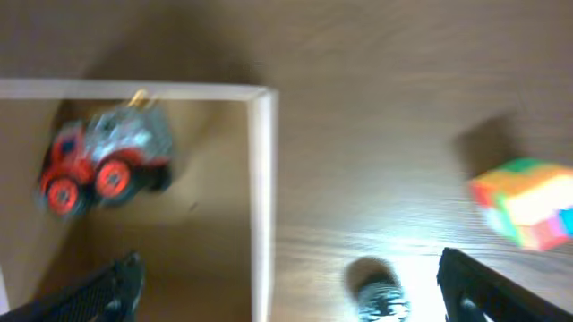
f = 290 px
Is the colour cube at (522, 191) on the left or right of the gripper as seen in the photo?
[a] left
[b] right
b
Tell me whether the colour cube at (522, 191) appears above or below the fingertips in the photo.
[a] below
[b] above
b
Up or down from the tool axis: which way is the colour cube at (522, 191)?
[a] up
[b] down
b
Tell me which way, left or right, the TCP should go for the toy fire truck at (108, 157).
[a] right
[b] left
b
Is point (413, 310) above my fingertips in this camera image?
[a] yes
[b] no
b
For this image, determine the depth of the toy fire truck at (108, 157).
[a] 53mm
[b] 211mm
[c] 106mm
b
